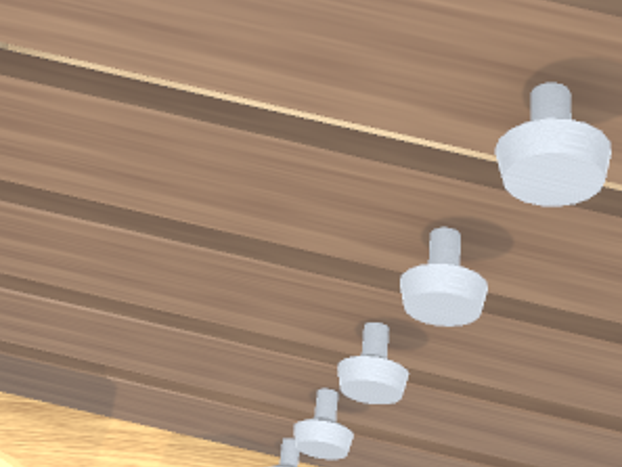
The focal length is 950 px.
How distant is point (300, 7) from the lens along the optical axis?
0.25 meters

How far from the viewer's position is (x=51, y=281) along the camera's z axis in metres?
0.41

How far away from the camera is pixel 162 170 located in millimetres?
320

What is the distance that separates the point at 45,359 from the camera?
49.3 cm

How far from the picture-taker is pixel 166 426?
1.799 feet

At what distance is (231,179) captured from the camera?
31.9 cm

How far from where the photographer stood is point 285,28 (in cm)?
25.3
